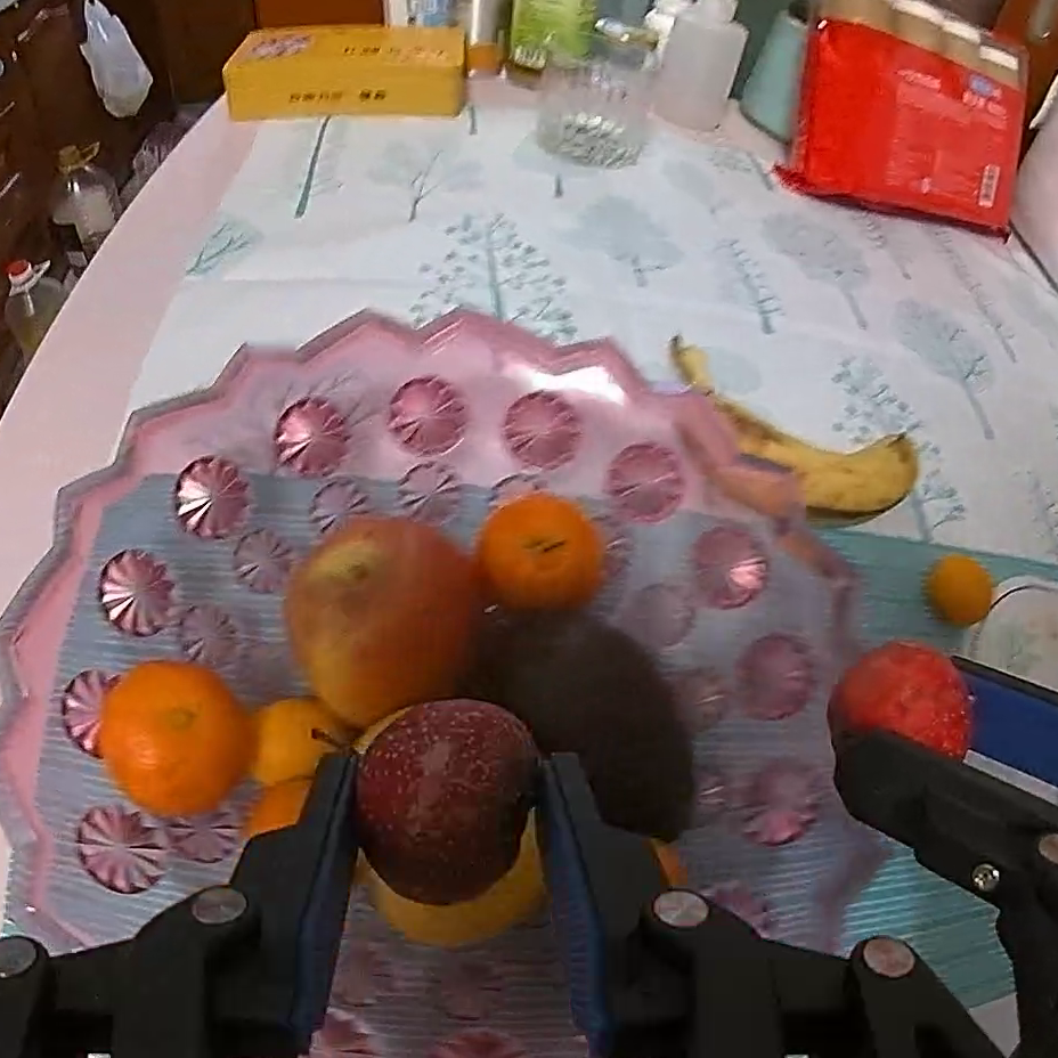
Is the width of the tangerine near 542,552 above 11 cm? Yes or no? No
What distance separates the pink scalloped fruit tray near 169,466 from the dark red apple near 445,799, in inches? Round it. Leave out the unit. 7
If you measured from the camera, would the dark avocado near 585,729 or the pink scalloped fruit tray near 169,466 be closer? dark avocado
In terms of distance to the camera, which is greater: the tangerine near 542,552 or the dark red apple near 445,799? tangerine
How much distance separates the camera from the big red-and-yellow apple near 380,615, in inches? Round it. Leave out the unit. 8
